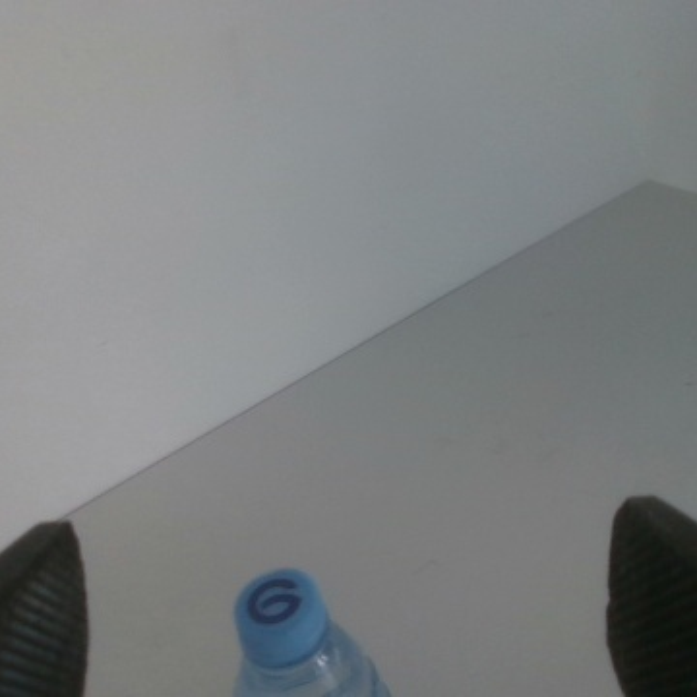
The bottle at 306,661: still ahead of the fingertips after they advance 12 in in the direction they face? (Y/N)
N

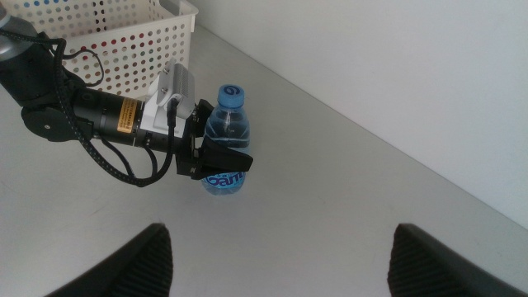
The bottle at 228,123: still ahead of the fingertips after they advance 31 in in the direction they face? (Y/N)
N

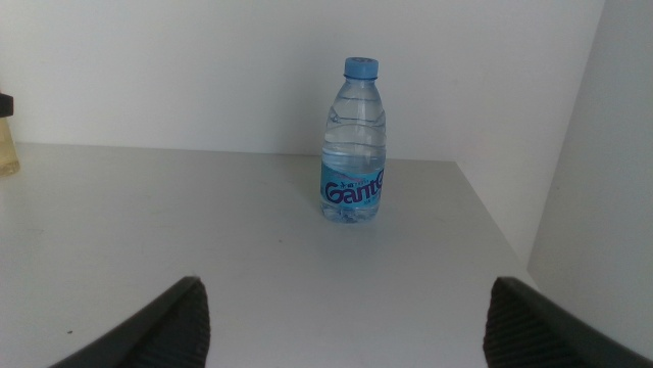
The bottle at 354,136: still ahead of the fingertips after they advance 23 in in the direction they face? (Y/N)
N

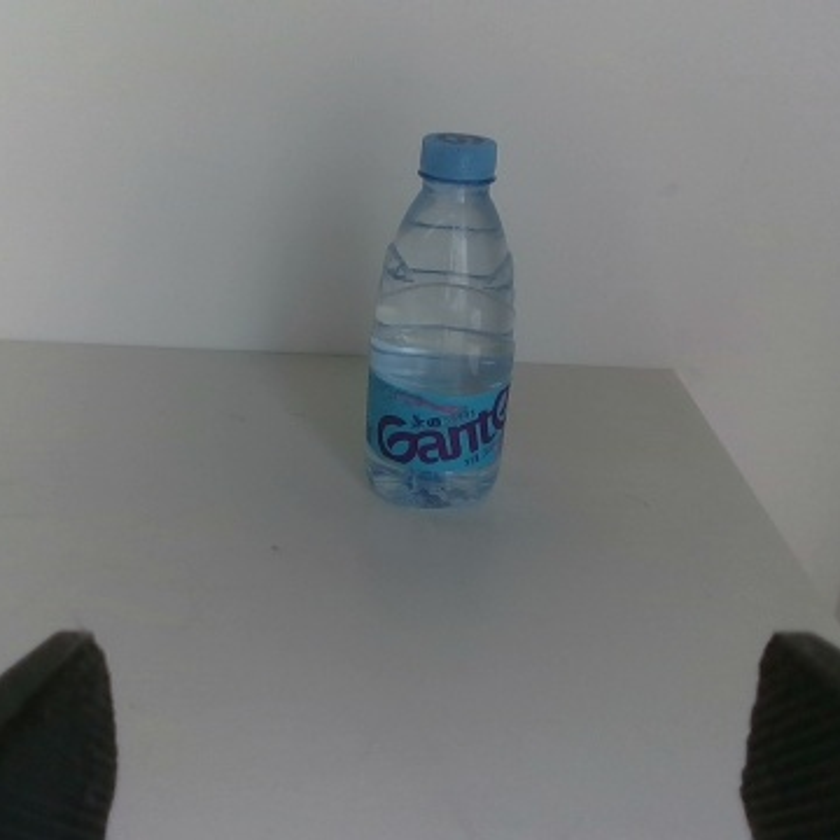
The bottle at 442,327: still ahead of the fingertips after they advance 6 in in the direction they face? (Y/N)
Y

